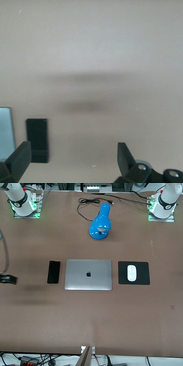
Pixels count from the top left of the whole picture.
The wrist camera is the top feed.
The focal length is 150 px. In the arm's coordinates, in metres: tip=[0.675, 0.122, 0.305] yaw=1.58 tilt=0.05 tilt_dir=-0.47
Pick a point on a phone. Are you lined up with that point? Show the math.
Phone: at (37, 139)
Spot straight below the gripper: (83, 95)
Gap right in the image ≈ -0.158 m
Gap up in the image ≈ -0.154 m
Image right, in the arm's axes = (cos(yaw), sin(yaw)) = (cos(1.58), sin(1.58)) = (-0.009, 1.000)
Image up, in the arm's axes = (-sin(yaw), cos(yaw)) = (-1.000, -0.009)
Move = gap right × image right + gap up × image up = -0.158 × (-0.009, 1.000) + (-0.154) × (-1.000, -0.009) = (0.155, -0.157) m
Target = tip + move = (0.675, 0.122) + (0.155, -0.157) = (0.830, -0.035) m
Length of the move = √(0.155² + (-0.157)²) = 0.221 m
Lined up (within 0.02 m)? 0.221 ≥ 0.02, so no
